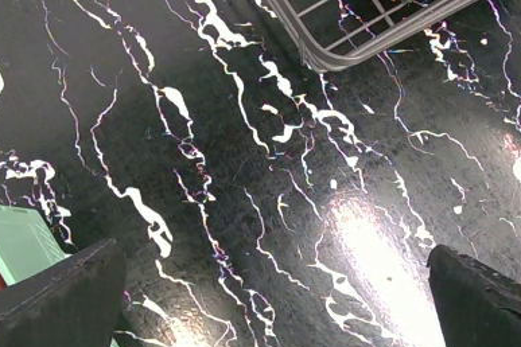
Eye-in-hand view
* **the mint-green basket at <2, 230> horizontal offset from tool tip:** 14.8 cm left.
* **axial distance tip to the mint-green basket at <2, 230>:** 7.7 cm.
